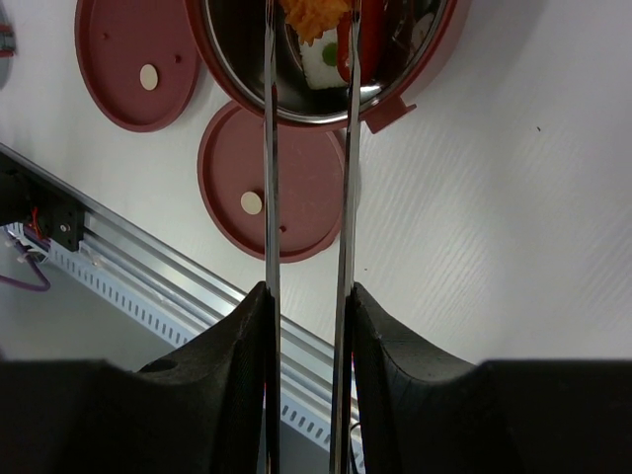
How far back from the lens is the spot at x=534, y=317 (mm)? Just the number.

284

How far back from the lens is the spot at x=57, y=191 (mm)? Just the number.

455

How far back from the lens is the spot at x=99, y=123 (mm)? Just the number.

397

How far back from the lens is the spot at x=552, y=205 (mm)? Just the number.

254

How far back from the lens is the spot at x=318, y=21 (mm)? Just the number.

110

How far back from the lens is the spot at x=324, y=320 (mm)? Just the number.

364

